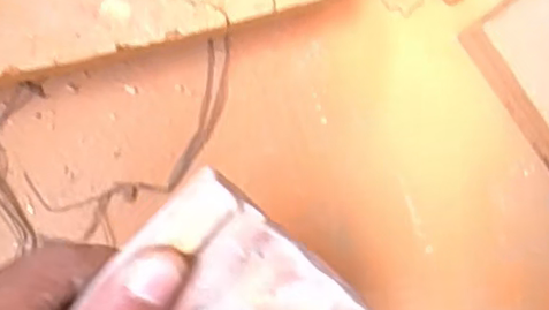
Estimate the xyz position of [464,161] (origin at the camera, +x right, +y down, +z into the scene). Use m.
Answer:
(0.102, 0.004, 0.394)

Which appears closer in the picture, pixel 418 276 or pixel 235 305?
pixel 235 305

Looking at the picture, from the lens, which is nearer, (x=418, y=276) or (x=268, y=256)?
(x=268, y=256)

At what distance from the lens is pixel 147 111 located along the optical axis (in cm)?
37.2

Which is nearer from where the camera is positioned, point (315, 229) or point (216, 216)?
point (216, 216)

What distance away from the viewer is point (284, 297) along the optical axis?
215mm

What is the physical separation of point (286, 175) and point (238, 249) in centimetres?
17.4

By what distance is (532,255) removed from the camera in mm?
404

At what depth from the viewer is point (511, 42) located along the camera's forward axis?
35.7 cm

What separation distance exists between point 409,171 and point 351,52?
0.230 ft

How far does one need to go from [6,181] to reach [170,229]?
19.3 cm

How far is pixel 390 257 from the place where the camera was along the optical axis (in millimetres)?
393

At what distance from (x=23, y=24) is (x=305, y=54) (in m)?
0.140

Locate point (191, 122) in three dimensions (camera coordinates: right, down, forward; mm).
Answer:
(-42, -17, 375)

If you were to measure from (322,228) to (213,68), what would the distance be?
101 millimetres

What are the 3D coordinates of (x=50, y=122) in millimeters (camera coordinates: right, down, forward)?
(-111, -16, 366)

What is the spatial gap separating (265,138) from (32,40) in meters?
0.125

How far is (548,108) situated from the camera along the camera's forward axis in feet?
1.178

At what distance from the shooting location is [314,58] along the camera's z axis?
380 mm

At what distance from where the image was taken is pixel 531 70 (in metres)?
0.357

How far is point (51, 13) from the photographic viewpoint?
1.032ft
